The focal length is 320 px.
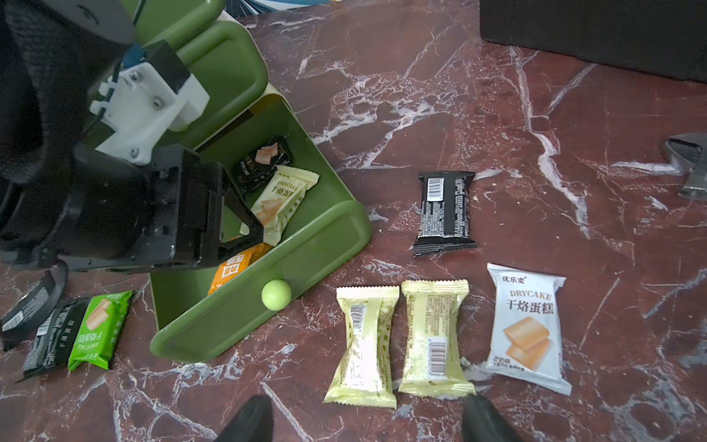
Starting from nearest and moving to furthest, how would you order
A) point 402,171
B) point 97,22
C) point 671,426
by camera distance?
1. point 97,22
2. point 671,426
3. point 402,171

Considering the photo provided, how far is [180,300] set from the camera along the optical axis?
316 mm

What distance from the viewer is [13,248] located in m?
0.15

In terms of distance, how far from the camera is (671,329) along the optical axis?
0.667 ft

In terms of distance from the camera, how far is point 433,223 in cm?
28.3

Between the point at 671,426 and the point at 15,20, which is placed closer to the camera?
the point at 15,20

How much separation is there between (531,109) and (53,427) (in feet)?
1.86

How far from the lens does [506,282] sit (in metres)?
0.24

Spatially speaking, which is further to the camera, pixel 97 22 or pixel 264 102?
pixel 264 102

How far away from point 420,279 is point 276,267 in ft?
0.40

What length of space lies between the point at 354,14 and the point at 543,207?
0.43m

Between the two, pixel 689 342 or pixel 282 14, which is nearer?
pixel 689 342

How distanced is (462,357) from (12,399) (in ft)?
1.54

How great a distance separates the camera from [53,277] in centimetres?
42.8

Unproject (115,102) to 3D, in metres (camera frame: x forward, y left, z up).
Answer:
(0.205, 0.148, 0.068)

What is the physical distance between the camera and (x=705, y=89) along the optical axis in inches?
10.96

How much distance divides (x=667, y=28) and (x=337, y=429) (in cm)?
41.4

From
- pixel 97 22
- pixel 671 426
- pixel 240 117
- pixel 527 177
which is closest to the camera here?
pixel 97 22

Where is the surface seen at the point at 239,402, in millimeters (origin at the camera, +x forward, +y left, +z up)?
(271, 97, -145)

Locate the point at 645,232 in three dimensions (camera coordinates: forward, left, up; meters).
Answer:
(0.237, -0.228, -0.008)

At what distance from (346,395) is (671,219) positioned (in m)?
0.28

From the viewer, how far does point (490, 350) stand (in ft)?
0.72

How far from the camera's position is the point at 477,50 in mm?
398
